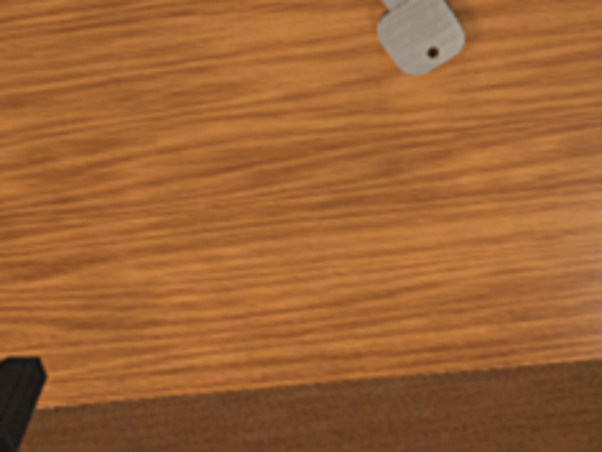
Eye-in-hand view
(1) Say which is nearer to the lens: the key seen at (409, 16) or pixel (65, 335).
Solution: The key seen at (409, 16) is the nearer one.
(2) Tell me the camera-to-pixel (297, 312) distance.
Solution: Around 35.3 cm.
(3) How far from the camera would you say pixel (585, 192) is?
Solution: The depth is 29.7 cm.
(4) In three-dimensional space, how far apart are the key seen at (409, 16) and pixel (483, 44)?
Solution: Roughly 2.9 cm.
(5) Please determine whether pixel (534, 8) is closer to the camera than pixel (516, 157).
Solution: yes
